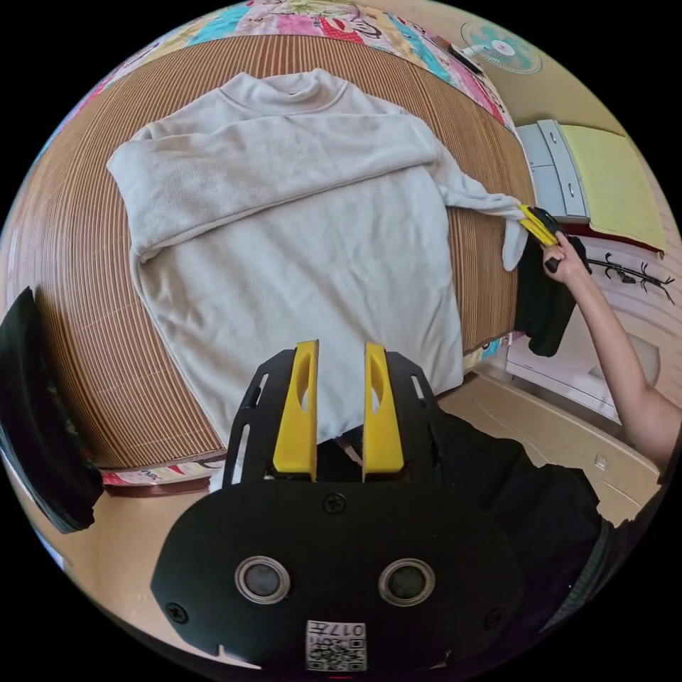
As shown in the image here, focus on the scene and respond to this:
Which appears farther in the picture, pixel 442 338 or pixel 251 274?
pixel 442 338

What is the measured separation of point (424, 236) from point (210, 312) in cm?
33.7

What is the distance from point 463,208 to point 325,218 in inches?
12.97

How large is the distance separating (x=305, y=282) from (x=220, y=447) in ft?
0.89

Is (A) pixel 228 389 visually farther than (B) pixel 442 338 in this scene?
No

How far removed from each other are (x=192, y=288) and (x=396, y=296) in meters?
0.28

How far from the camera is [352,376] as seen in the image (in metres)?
0.30

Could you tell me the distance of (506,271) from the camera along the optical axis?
0.46m

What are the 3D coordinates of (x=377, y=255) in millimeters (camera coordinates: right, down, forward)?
(47, -134, 269)

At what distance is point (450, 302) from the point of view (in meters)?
0.35

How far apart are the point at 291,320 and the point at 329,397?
0.13 meters

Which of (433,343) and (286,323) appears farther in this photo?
(433,343)

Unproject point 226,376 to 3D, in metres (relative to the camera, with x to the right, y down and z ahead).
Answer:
(-0.150, 0.035, 0.226)

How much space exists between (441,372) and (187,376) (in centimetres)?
43.9

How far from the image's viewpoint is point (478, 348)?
47.3 centimetres

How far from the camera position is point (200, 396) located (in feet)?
0.69

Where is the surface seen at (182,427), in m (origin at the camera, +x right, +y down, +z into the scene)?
(-0.233, 0.113, 0.216)

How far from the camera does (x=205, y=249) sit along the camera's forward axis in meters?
0.18

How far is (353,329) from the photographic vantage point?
0.28 metres

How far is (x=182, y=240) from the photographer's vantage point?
16.0cm

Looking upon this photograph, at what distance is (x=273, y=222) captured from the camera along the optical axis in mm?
203
